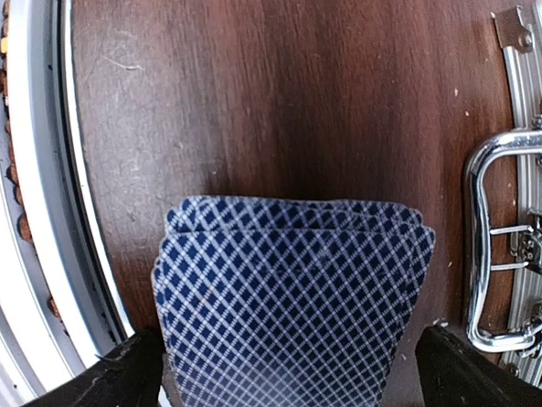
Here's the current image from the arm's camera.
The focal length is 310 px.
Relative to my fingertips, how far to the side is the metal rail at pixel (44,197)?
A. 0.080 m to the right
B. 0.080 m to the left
B. 0.080 m to the left
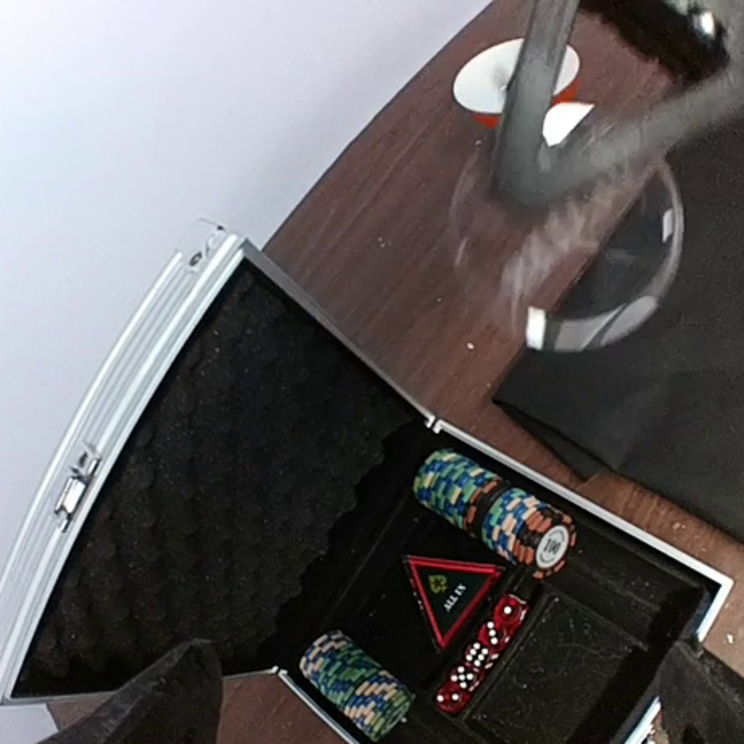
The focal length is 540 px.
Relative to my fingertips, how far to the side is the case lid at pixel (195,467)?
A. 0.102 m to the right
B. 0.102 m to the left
B. 0.102 m to the left
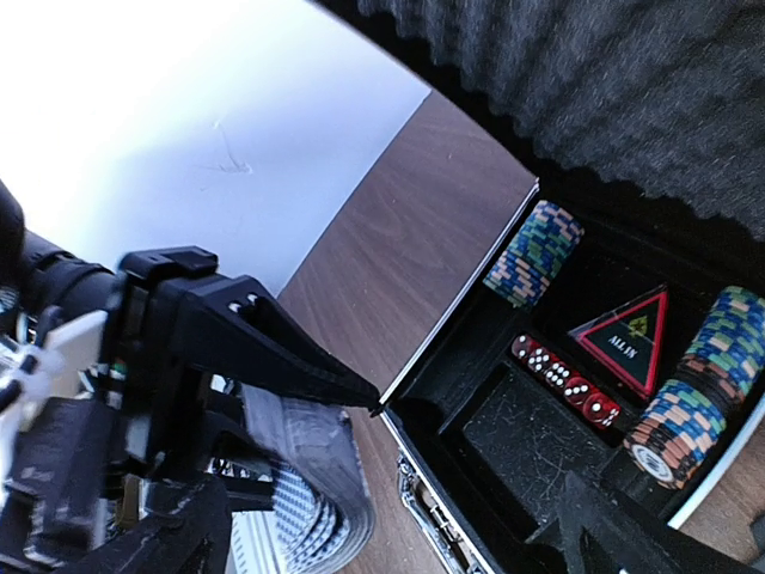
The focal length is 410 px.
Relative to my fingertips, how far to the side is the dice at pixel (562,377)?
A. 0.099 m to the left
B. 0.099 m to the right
B. 0.099 m to the right
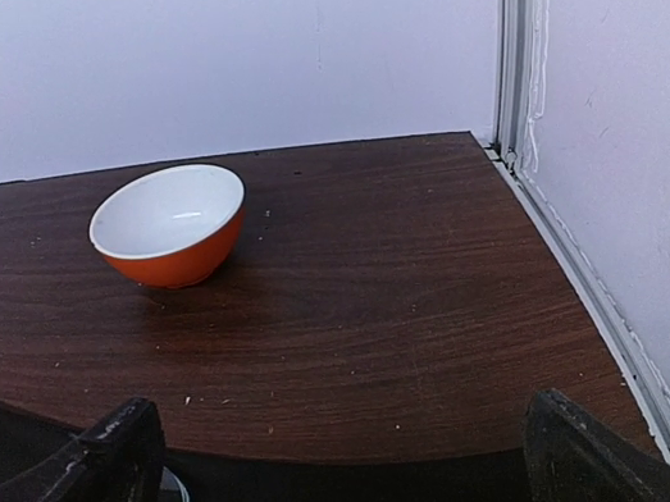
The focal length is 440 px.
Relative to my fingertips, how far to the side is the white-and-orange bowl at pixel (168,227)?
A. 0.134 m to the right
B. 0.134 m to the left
B. 0.134 m to the left
